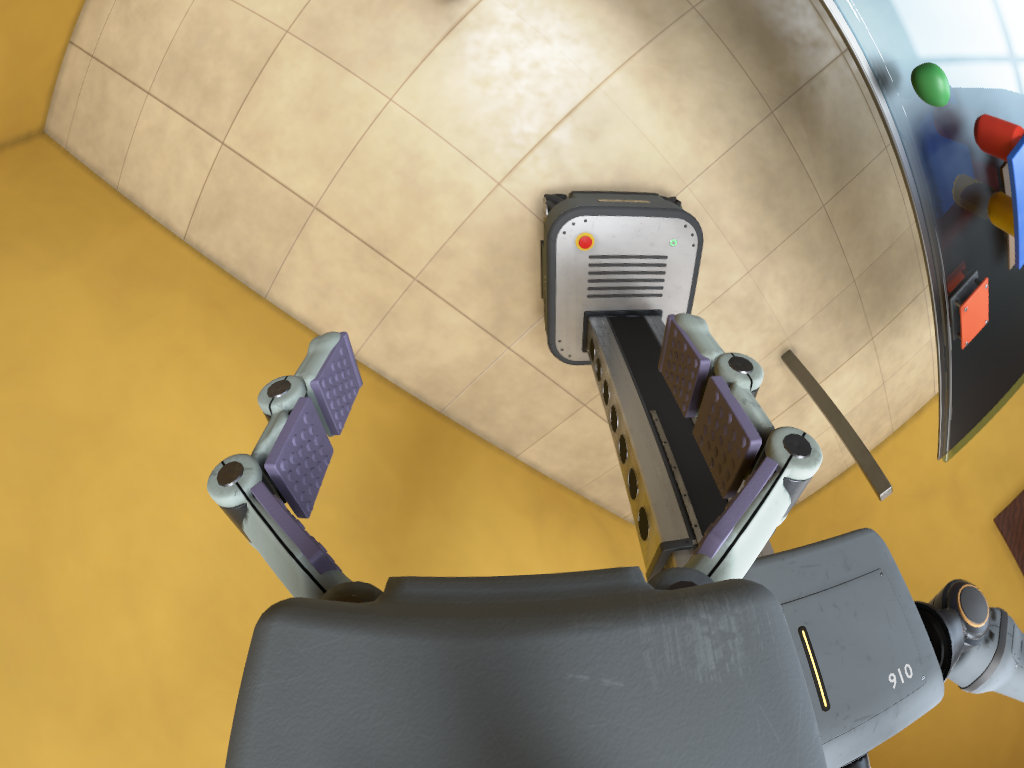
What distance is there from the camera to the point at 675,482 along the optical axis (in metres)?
0.646

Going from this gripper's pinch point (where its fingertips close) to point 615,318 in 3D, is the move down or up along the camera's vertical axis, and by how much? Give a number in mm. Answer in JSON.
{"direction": "up", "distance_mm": 160}

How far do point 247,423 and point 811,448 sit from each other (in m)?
1.194

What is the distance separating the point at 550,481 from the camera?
1.879m

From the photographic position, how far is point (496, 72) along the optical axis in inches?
35.36

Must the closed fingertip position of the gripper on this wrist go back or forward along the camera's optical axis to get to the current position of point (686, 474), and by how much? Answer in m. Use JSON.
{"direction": "forward", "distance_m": 0.517}

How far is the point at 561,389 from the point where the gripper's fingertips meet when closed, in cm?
144.6

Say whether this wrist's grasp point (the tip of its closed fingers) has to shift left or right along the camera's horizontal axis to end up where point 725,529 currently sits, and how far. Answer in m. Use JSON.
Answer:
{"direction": "right", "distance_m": 0.041}

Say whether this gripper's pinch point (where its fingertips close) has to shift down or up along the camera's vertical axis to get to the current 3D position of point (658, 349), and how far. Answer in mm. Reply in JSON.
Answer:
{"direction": "up", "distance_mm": 69}

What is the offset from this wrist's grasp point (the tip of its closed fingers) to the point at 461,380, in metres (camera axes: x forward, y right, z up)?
(1.394, -0.184, 0.000)

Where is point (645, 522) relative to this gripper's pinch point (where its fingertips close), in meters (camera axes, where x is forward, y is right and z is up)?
(0.500, 0.220, -0.240)

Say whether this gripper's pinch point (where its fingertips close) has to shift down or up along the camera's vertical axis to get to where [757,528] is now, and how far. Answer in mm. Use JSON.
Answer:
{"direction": "down", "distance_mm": 42}

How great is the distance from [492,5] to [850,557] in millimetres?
1316

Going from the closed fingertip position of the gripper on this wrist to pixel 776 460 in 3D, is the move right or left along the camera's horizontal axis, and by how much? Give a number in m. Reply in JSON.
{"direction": "right", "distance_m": 0.061}

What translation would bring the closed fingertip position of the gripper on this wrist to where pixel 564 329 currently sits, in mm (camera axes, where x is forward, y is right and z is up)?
(982, 143, 135)

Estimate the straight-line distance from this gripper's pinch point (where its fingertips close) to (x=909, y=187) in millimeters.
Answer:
712

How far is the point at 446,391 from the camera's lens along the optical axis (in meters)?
1.564

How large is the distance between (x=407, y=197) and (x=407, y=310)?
0.382m

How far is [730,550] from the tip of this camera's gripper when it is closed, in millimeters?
94

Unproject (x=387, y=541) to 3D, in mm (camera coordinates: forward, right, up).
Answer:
(1085, -349, -442)
